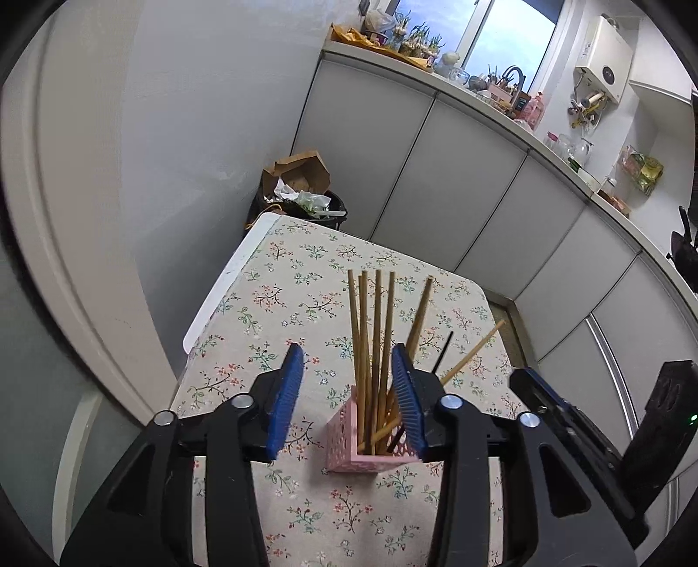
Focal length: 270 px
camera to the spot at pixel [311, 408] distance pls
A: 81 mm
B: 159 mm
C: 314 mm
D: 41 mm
C: 314 mm
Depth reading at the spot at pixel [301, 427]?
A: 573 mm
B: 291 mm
B: 291 mm
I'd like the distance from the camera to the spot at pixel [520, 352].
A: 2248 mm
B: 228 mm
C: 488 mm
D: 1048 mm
D: 1048 mm
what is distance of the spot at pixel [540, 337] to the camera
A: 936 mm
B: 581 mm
A: 936 mm
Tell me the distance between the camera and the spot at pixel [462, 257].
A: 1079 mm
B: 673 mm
A: 1079 mm
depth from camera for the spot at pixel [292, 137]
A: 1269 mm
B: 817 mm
B: 817 mm
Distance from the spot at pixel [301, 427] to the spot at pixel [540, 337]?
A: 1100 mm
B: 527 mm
A: 1100 mm
